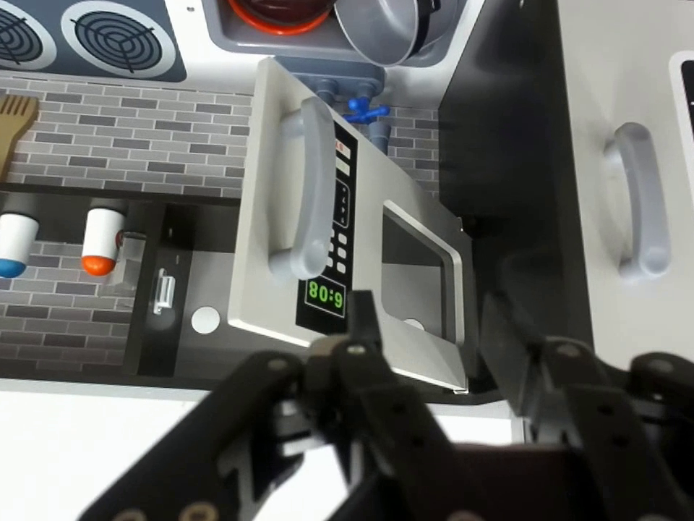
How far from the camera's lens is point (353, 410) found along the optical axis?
0.342 ft

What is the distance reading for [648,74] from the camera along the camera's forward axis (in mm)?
358

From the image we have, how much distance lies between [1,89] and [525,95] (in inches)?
23.47

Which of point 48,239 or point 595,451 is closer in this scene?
point 595,451

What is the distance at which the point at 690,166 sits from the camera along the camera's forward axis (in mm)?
339

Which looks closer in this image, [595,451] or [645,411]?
[595,451]

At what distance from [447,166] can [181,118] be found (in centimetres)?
31.7

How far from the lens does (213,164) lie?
0.613 metres

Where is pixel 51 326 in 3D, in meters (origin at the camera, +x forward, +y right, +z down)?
(0.545, -0.306, 0.069)

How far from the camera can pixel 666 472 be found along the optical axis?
3.18 inches

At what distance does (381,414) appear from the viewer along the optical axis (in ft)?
0.312

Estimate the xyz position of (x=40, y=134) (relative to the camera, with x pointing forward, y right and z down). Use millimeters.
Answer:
(612, -356, -147)

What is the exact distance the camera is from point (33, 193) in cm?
46.2

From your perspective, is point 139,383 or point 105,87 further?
point 105,87

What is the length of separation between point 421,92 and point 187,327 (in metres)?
0.374

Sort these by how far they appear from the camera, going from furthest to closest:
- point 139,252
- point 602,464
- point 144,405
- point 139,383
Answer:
point 139,252, point 144,405, point 139,383, point 602,464

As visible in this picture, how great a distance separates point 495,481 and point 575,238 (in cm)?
26.2

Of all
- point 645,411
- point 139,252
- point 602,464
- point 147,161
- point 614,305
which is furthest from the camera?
point 147,161

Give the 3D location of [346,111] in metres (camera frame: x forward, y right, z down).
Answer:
(0.611, -0.001, -0.171)

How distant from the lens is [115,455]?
48.8 cm

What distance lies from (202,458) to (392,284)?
19.47 inches

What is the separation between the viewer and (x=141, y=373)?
0.451 metres

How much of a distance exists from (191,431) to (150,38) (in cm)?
57.0
